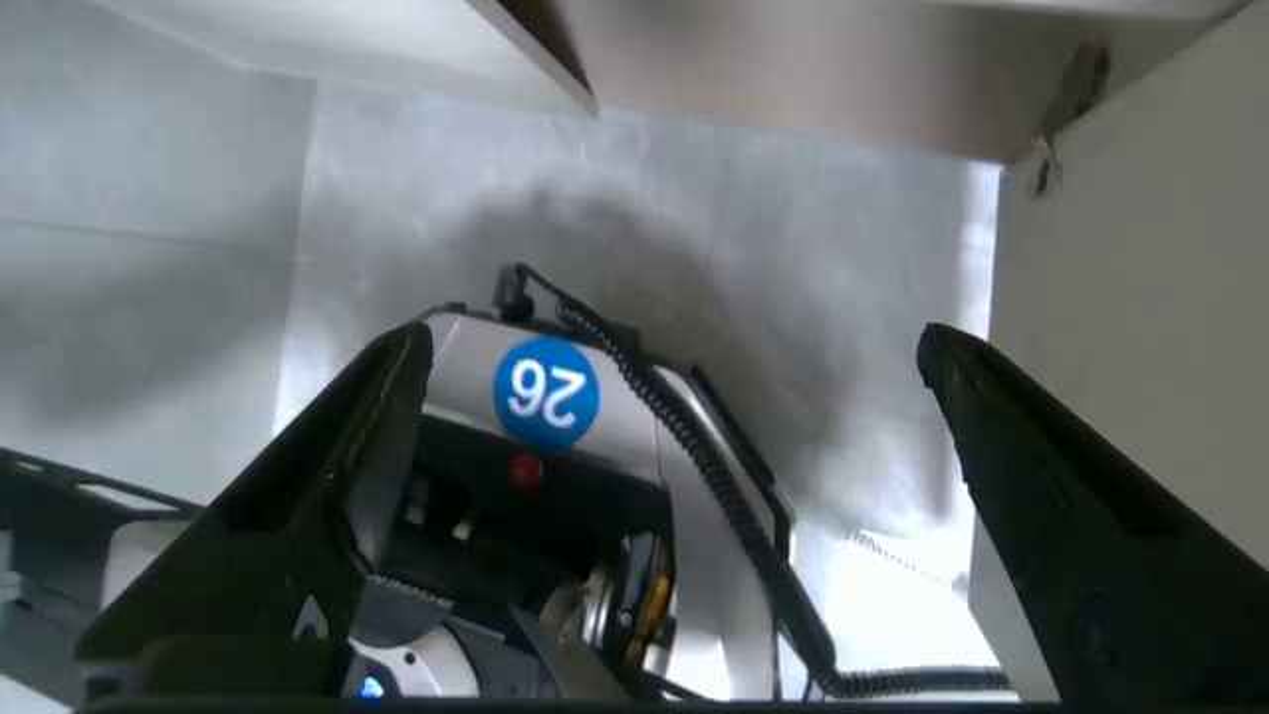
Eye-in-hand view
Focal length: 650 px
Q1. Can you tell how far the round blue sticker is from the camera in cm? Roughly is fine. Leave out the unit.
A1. 56

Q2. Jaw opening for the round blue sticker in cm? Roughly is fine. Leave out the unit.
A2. 9

